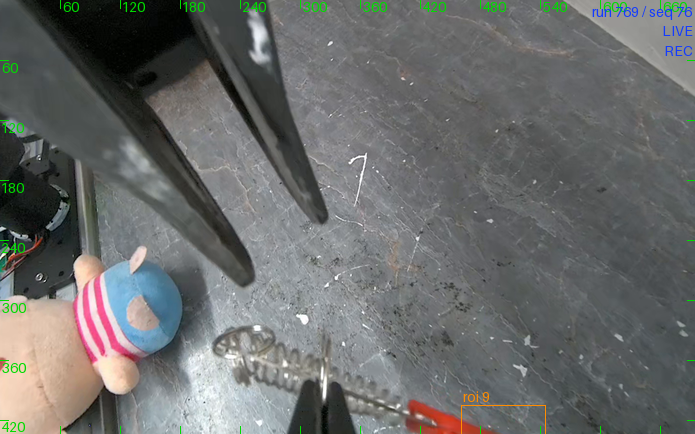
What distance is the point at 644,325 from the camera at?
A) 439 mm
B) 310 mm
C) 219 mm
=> B) 310 mm
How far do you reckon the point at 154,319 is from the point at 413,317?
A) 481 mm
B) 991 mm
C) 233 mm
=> C) 233 mm
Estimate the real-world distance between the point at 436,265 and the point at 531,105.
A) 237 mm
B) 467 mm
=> A) 237 mm
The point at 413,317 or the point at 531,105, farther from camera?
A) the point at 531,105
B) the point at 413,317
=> A) the point at 531,105
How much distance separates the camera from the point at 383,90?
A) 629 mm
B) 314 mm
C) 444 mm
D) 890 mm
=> C) 444 mm
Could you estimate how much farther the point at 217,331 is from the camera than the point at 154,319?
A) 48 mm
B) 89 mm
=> A) 48 mm
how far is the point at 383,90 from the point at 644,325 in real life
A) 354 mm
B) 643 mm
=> A) 354 mm
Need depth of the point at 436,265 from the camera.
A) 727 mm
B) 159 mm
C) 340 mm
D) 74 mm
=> C) 340 mm
